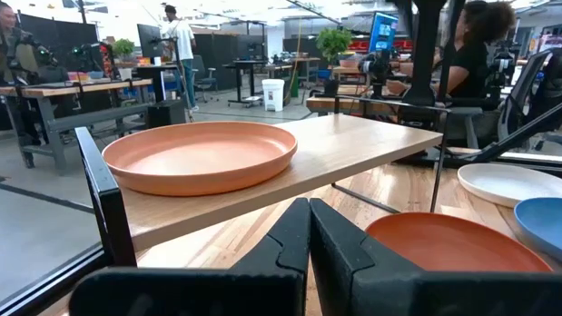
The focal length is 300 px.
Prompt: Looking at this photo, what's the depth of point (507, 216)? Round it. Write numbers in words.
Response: Forty-seven centimetres.

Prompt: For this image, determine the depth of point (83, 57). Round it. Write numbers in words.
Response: Three hundred thirty-two centimetres.

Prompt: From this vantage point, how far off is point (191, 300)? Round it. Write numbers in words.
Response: Three centimetres.

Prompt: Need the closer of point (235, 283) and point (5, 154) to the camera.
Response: Point (235, 283).

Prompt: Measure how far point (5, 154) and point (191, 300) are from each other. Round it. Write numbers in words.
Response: Four hundred eighty-six centimetres.

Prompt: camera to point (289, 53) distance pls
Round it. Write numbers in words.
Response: Five hundred thirty-two centimetres.

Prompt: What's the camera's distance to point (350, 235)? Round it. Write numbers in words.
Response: Seven centimetres.

